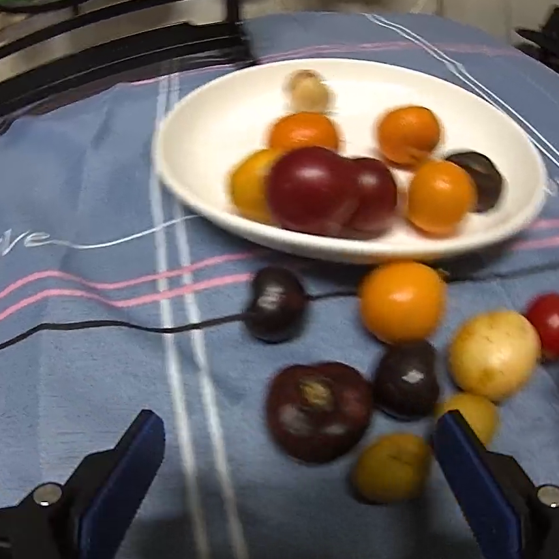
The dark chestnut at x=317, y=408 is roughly 1.5 inches across.
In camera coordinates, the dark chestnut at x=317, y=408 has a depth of 5.4 inches.
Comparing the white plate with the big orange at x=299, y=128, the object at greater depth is the white plate.
